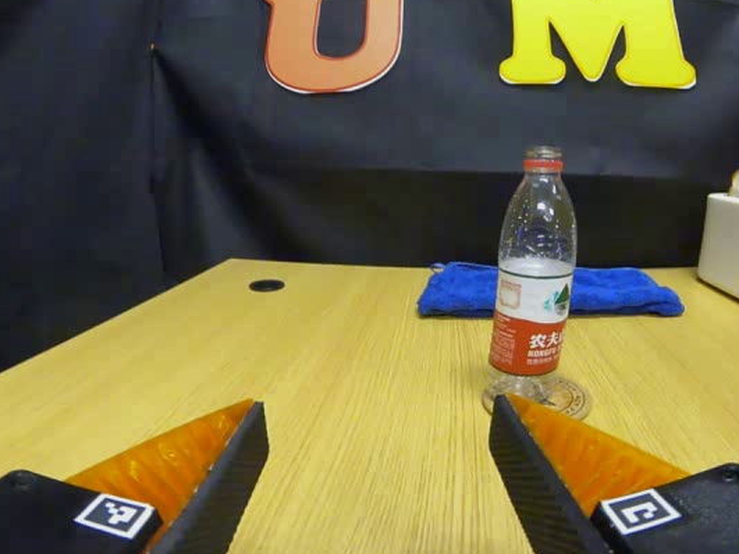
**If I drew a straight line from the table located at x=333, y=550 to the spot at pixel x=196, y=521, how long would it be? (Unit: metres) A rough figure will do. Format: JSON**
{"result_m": 0.14}

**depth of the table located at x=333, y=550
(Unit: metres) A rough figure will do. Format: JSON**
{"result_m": 0.18}

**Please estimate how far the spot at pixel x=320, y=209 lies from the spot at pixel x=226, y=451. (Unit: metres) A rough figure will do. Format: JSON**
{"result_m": 0.66}

